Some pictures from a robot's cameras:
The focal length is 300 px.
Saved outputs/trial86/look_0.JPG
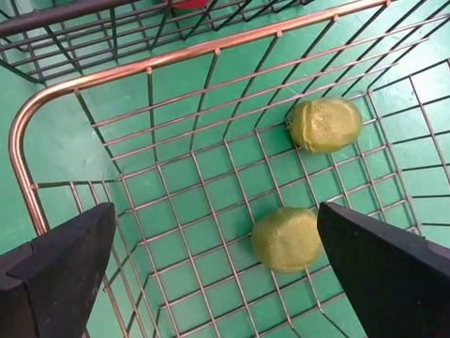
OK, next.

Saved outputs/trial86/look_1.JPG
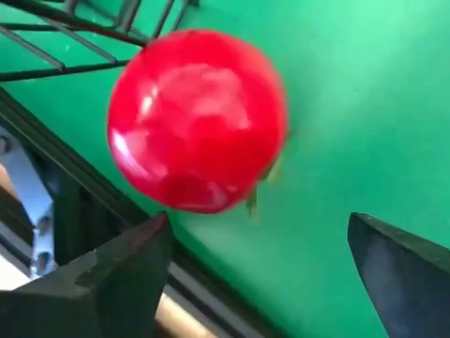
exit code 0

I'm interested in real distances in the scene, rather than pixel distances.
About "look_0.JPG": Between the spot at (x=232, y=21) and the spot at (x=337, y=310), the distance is 0.26 metres.
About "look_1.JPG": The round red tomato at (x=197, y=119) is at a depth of 0.11 metres.
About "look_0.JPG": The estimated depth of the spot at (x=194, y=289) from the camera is 0.24 metres.
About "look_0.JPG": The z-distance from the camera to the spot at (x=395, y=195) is 0.29 metres.
